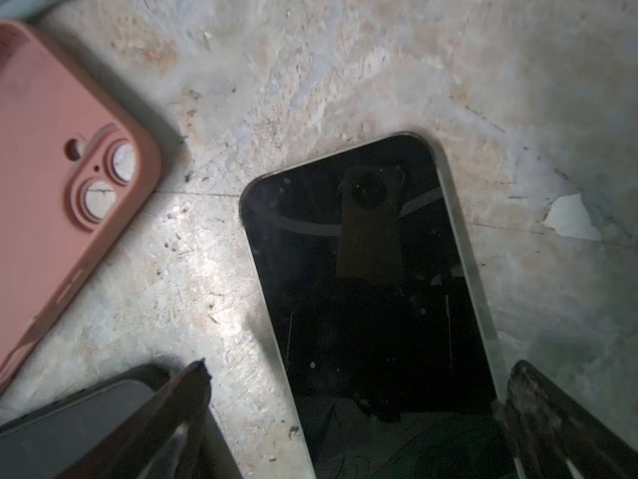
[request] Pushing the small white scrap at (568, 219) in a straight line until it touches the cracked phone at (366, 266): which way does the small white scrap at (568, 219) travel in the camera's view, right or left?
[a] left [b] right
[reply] [a] left
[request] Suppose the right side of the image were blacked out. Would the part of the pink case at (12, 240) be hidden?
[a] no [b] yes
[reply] [a] no
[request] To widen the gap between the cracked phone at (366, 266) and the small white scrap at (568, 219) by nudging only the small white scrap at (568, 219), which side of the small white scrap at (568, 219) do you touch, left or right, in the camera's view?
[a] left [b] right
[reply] [a] left
